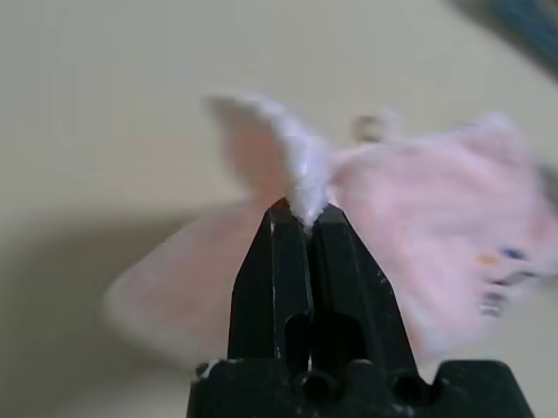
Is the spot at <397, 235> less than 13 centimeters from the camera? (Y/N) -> N.
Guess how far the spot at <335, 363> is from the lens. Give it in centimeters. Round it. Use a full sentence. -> Relative to the camera, the spot at <335, 363> sits at a depth of 9 centimeters.
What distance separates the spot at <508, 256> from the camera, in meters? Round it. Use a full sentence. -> The spot at <508, 256> has a depth from the camera of 0.26 meters.
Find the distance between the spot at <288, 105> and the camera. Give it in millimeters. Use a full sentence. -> The estimated depth of the spot at <288, 105> from the camera is 300 millimeters.
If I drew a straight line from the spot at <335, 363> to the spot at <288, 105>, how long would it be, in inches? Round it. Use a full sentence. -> The distance separating the spot at <335, 363> and the spot at <288, 105> is roughly 9 inches.
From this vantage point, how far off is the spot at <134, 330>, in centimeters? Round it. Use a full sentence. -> The depth of the spot at <134, 330> is 20 centimeters.
